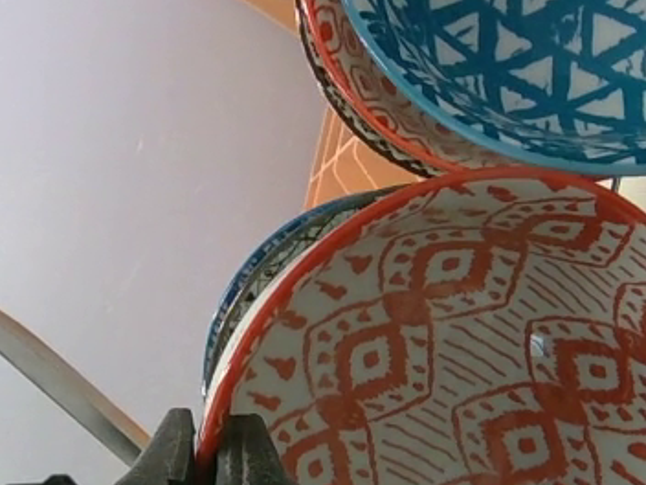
- Please tell me the depth of the spot at <509, 414> as seen from the camera.
- 17.9 centimetres
- Find the depth of the spot at <153, 417>.
- 68.5 centimetres
- how much behind the spot at <615, 175> is the spot at <283, 28>
- 56.5 centimetres
- Quick one: depth of the spot at <287, 360>?
- 15.8 centimetres
- What's the depth to the spot at <406, 296>?
- 16.9 centimetres
- Kindly provide the distance between the spot at <287, 360> and the spot at <597, 298>.
- 7.3 centimetres
- In this picture, how far from the camera is the spot at <597, 298>?
- 17.2 centimetres
